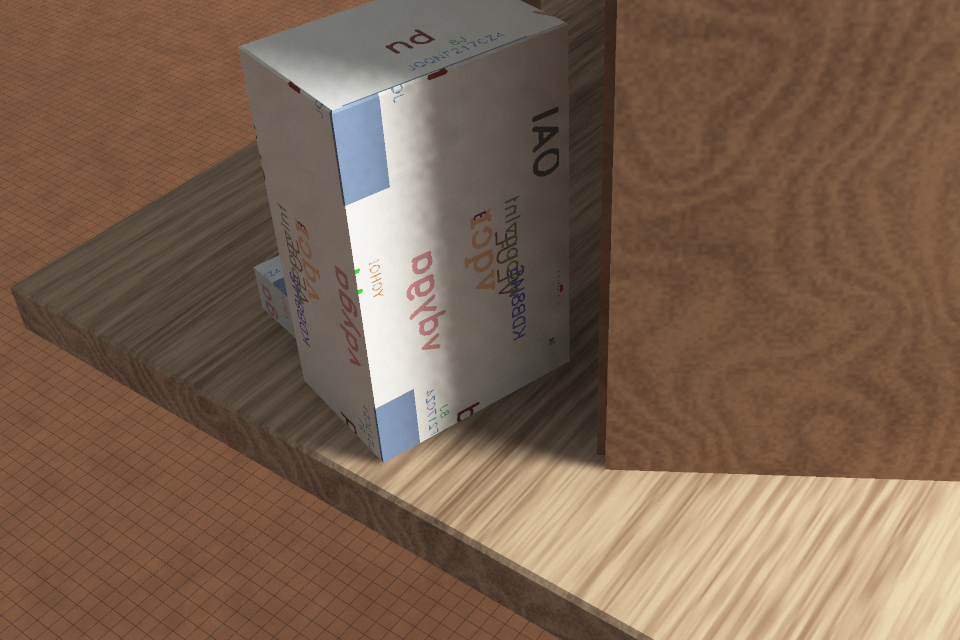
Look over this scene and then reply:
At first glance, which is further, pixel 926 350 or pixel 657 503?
pixel 657 503

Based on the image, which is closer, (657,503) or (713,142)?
(713,142)

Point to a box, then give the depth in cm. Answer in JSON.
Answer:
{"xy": [419, 205], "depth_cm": 40.7}

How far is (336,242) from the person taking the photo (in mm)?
407

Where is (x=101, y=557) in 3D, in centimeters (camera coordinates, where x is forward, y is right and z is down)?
(162.4, -53.7, 33.7)

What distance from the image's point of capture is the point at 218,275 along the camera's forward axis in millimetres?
573

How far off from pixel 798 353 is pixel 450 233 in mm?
133

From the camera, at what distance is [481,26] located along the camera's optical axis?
1.339 ft

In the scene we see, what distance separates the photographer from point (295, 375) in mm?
511

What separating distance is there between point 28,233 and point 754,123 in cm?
217.1

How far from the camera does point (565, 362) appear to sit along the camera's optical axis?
1.661 feet

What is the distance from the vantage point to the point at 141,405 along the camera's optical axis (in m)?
1.869

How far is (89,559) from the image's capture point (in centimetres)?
162.2

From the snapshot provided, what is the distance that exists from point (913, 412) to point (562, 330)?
14.6 cm

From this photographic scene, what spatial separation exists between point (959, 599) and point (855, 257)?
0.127m

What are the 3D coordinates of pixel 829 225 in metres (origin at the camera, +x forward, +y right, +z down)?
(0.375, 0.115, -0.031)

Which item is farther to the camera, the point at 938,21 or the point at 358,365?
the point at 358,365

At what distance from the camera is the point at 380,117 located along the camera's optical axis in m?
0.377
